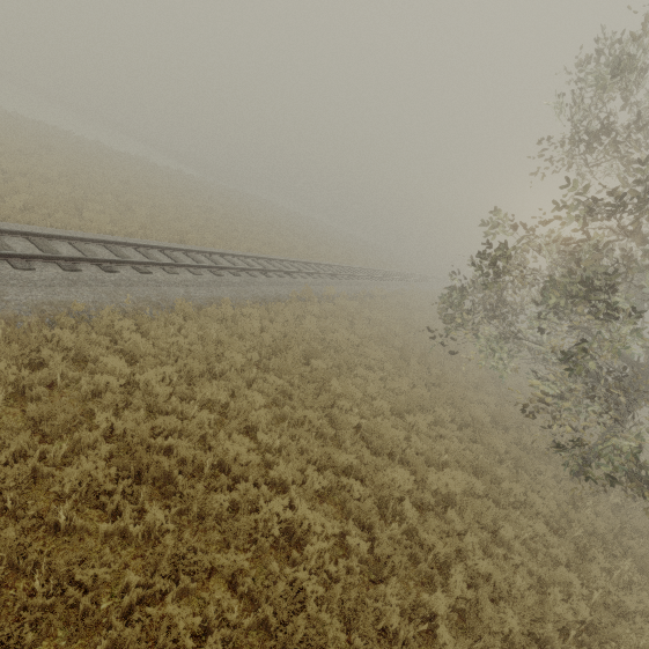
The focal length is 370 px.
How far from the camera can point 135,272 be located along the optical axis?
37.2 ft

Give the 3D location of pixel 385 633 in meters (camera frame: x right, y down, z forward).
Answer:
(0.90, 4.56, 5.26)

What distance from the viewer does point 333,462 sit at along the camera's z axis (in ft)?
27.2

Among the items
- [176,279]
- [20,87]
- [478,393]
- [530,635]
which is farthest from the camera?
[20,87]

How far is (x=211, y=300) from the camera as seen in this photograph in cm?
1251

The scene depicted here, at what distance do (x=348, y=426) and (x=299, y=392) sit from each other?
1526 mm

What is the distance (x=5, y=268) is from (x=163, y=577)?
25.9ft

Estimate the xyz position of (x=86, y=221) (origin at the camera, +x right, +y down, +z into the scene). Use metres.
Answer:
(-9.58, -4.10, 14.90)

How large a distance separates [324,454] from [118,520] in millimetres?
4138

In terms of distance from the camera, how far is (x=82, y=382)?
6.93 metres

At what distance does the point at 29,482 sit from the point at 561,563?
1043 cm

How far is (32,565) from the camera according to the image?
4066 millimetres

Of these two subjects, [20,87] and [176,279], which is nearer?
[176,279]

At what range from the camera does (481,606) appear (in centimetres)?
573

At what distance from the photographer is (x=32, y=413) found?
5.53 metres

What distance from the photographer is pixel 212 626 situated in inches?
166

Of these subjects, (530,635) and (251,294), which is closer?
(530,635)

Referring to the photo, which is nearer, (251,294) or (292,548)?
(292,548)

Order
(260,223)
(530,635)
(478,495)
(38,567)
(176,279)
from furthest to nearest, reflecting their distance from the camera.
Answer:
(260,223), (176,279), (478,495), (530,635), (38,567)

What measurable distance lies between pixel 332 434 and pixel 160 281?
7.29 m

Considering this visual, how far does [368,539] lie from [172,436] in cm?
405

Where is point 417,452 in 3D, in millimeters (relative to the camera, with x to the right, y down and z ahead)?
(2479, 3474, 9845)
